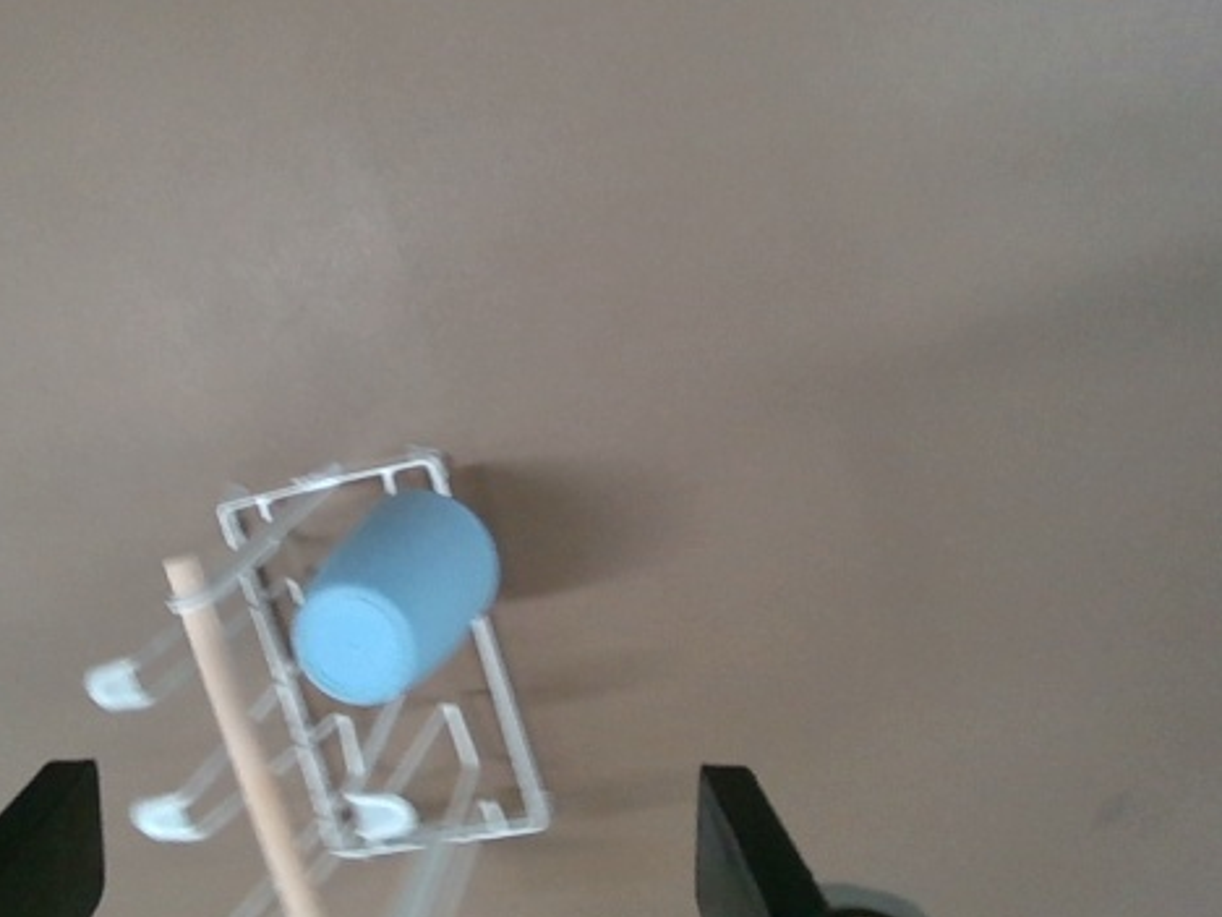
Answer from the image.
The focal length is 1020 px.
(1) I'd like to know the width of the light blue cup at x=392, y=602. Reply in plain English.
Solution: The light blue cup at x=392, y=602: about 68mm.
